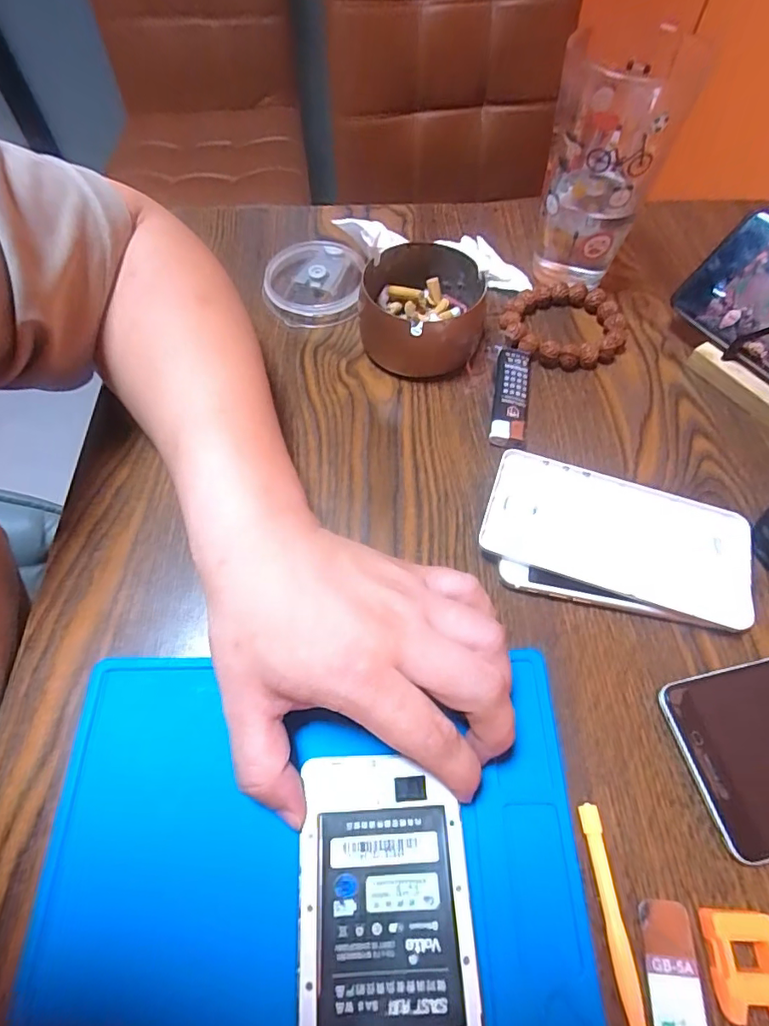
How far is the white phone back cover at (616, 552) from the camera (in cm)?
29.4
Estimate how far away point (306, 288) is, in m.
0.39
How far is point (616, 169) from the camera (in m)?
0.32
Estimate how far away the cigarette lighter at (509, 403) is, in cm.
34.6
